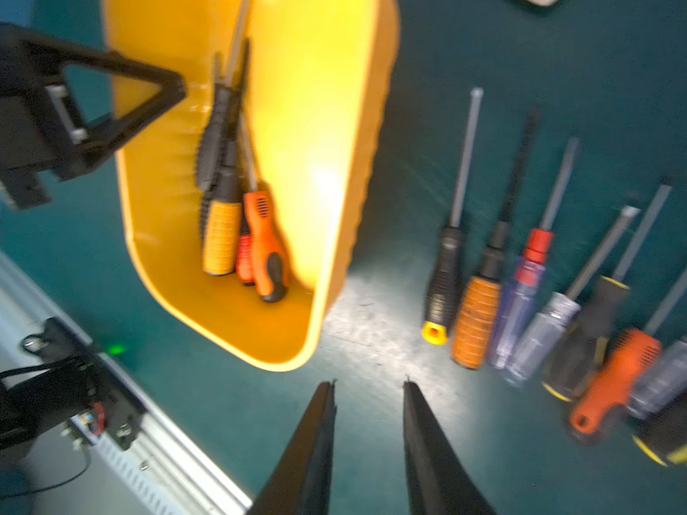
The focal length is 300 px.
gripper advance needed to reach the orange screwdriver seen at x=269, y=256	0.144 meters
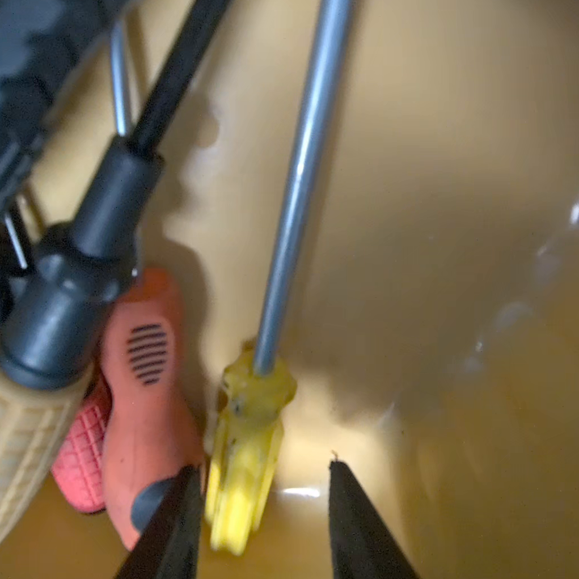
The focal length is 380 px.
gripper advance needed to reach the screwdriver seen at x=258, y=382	0.020 meters
